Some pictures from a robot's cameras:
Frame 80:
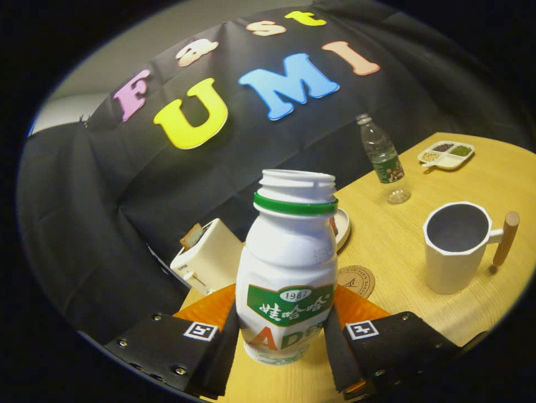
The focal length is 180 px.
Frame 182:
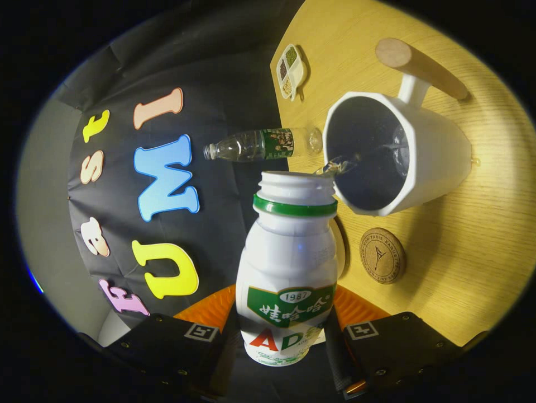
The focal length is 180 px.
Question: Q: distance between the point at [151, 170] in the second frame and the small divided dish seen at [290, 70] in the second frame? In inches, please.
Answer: 26.0 inches

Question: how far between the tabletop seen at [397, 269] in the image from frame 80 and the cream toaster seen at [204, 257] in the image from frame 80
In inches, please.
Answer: 14.7 inches

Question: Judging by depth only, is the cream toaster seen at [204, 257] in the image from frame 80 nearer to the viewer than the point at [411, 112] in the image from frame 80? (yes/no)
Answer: Yes

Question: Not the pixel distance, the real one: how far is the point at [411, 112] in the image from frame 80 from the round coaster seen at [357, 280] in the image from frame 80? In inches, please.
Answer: 35.9 inches

